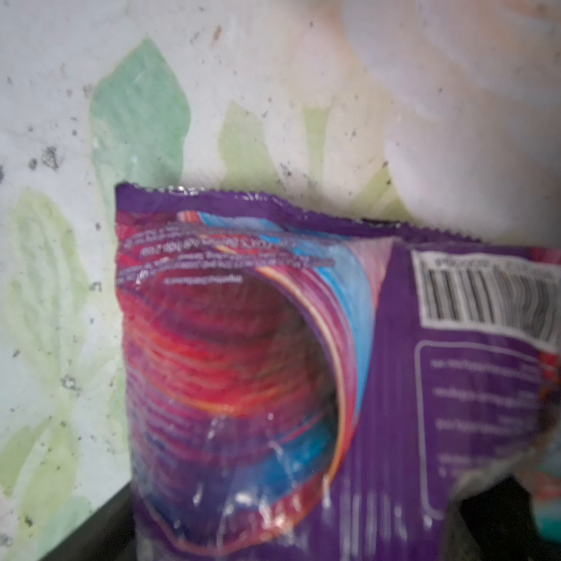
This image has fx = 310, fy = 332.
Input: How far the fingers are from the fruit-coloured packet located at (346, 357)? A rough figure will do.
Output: Approximately 6 centimeters.
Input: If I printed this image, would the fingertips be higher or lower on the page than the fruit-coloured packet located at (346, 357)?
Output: Lower.
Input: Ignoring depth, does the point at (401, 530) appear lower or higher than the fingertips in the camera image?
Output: Lower.
